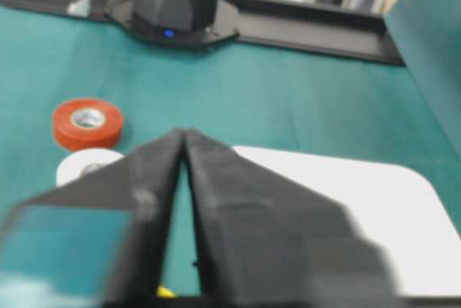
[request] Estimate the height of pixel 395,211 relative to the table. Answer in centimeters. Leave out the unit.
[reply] 3.9
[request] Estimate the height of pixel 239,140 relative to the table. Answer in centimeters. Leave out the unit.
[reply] 0.0
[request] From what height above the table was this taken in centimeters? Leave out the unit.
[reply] 36.3
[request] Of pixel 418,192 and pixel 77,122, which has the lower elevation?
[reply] pixel 77,122
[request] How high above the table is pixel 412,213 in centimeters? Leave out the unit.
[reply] 4.1
